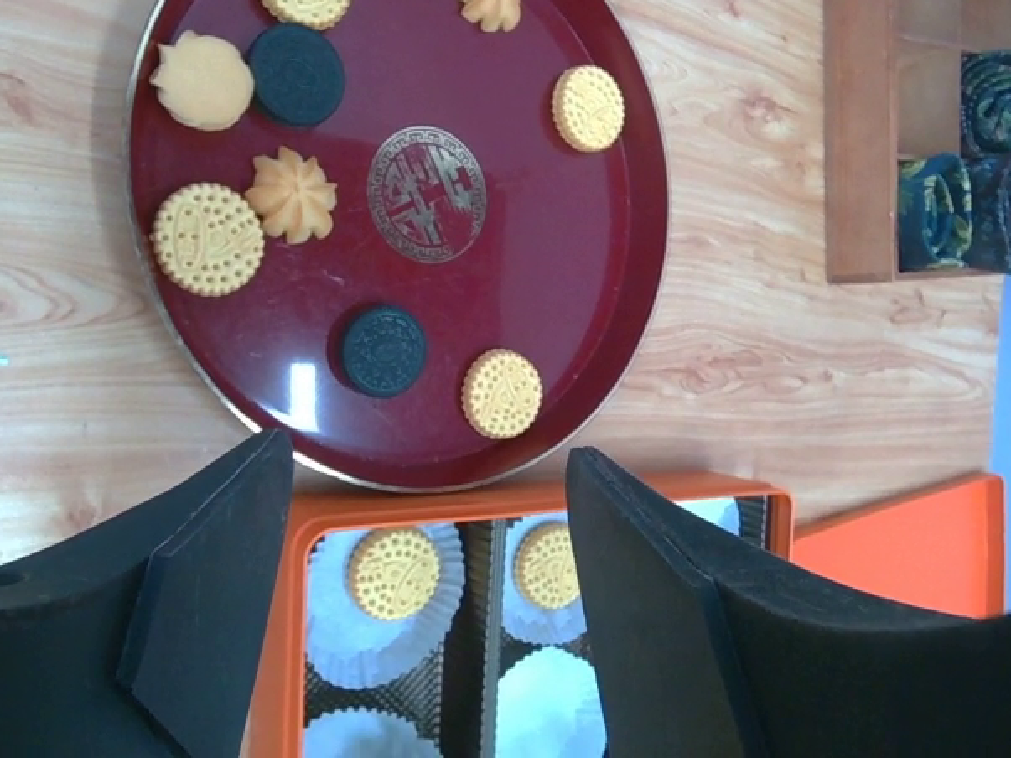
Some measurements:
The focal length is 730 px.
**In this wrist photo, which way must the orange compartment tray located at (324, 513) be shifted sideways to sit at the horizontal centre?**
right

**Which direction, right or left, gets the orange compartment tray located at (324, 513) over to the red plate located at (532, 280)?**
right

**With an aperture of 3 centimetres, is the gripper too narrow for the golden cookie located at (205, 237)? Yes or no?**
yes

**Does the orange compartment tray located at (324, 513) need to move down or up in the image so that it reaches the red plate located at (532, 280)?**
up

**Toward which side of the frame must the golden cookie located at (205, 237) be moved to get to the red plate located at (532, 280)? Say left or right.**
right

**On the screen, to get to the golden cookie located at (205, 237), which vertical direction does the orange compartment tray located at (324, 513) need to take?**
up

